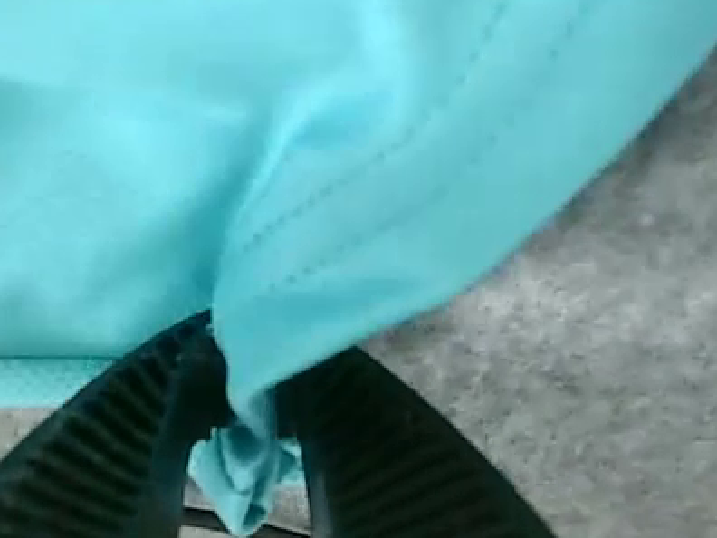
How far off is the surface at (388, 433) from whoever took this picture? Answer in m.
Around 0.104 m.
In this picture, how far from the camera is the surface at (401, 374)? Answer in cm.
Around 14.5 cm.
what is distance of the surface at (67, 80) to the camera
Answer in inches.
Around 4.2 in.
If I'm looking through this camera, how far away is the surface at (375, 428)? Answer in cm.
Around 10.6 cm.
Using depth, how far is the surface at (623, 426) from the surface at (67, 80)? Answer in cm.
Around 10.8 cm.
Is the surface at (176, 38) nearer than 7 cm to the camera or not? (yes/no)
No.
